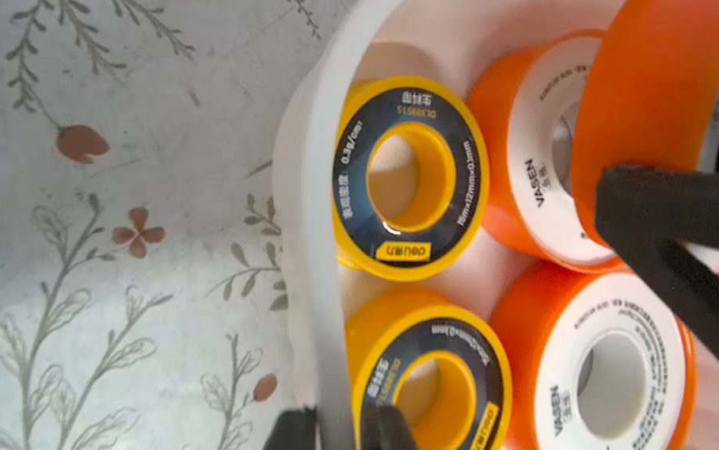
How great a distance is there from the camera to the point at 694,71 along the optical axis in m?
0.103

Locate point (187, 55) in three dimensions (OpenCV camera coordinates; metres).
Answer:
(-0.048, -0.044, 0.142)

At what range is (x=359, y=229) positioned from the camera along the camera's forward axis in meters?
0.139

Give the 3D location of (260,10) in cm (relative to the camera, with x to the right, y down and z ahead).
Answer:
(-2.9, -5.9, 14.7)

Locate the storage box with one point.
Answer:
[308,191]

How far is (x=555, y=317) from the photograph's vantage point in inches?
6.51

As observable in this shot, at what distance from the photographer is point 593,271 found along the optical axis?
0.544 feet

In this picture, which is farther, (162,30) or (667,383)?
(667,383)

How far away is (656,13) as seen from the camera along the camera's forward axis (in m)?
0.111

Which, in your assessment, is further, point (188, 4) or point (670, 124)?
point (188, 4)

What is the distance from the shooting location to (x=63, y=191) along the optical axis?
13.7 cm

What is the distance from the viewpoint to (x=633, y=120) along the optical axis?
113 millimetres

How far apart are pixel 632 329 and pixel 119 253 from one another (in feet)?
0.512

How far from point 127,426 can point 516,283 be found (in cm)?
12.1

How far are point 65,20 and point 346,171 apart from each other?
80 millimetres

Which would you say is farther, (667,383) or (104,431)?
(667,383)

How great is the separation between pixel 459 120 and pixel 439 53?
28mm

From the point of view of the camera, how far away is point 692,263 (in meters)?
0.104
